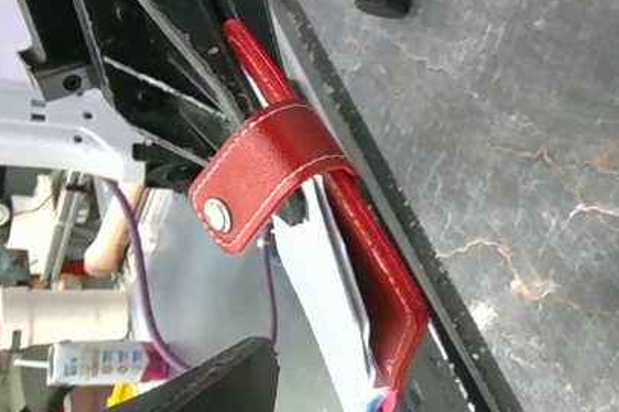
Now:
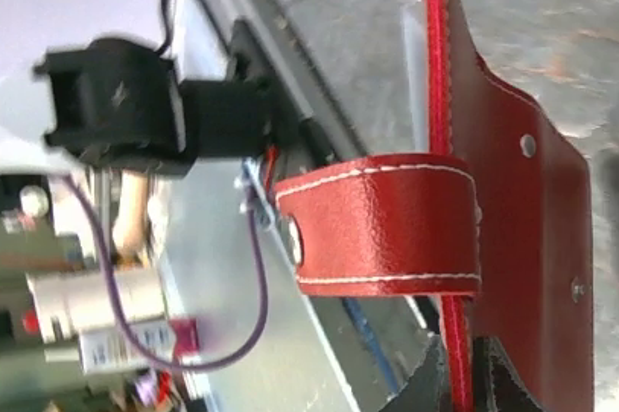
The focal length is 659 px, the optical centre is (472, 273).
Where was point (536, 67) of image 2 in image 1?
[584, 159]
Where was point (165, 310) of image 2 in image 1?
[127, 336]
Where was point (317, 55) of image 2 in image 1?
[368, 121]
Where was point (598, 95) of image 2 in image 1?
out of view
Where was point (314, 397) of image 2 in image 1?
out of view
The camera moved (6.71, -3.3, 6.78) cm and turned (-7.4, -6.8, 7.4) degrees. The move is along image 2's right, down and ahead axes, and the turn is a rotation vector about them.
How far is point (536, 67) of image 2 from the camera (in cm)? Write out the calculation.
Match in image 1: (584, 159)
Lens distortion: small
With the camera's turn undone = (584, 159) rotated by (7.4, 6.8, -7.4) degrees = (649, 45)
Shift in x = 649 - 536 = 113 px
Pixels from centre = 649 - 472 = 177 px
Depth = (focal length * move right - pixels from centre * move ahead) / shift = (659 * 6.71 - 177 * 6.78) / 113 = (4421.89 - 1200.06) / 113 = 3221.83 / 113 = 28.5 cm
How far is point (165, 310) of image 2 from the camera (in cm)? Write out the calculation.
Match in image 1: (127, 336)
Lens distortion: small
With the camera's turn undone = (127, 336) rotated by (7.4, 6.8, -7.4) degrees = (228, 286)
Shift in x = 228 - 165 = 63 px
Pixels from centre = 228 - 472 = -244 px
Depth = (focal length * move right - pixels from centre * move ahead) / shift = (659 * 6.71 - (-244) * 6.78) / 63 = (4421.89 - (-1654.32)) / 63 = 6076.21 / 63 = 96.4 cm
